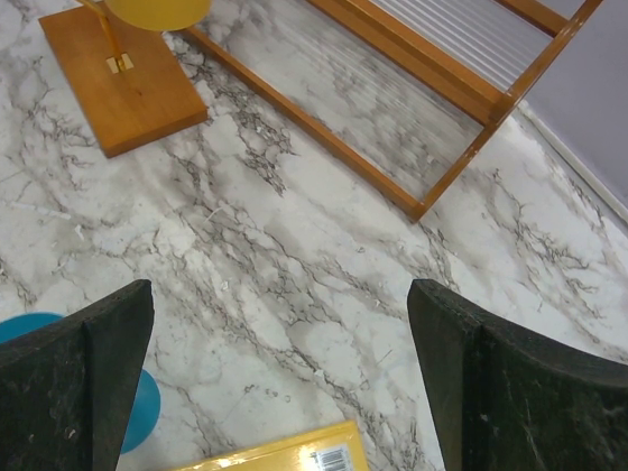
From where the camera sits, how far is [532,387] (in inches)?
2.94

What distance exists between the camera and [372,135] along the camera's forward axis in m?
0.531

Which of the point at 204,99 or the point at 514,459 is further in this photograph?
the point at 204,99

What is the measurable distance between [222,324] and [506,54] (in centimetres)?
39.4

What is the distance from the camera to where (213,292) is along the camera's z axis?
0.427 meters

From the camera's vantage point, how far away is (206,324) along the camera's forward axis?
0.413m

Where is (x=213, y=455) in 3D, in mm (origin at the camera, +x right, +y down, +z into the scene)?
(-85, 186, 369)

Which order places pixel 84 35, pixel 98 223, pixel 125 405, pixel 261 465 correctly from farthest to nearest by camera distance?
1. pixel 84 35
2. pixel 98 223
3. pixel 261 465
4. pixel 125 405

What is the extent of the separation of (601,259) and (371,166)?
28.2cm

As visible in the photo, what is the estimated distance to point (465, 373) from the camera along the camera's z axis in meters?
0.103

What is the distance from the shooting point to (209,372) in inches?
15.58

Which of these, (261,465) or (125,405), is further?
(261,465)

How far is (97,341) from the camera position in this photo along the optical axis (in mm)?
104

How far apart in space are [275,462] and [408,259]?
235mm

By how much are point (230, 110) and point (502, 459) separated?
0.492 meters

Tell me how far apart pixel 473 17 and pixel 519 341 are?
45.4 centimetres

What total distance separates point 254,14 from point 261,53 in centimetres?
7.1

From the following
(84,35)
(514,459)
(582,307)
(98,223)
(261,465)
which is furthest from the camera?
(84,35)

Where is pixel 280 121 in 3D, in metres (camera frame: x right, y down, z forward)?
(-0.039, -0.135, 0.521)

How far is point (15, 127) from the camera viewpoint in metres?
0.471

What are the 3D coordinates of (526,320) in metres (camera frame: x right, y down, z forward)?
(0.219, 0.087, 0.459)

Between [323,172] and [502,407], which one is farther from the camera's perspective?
[323,172]

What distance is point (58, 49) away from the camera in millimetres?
497
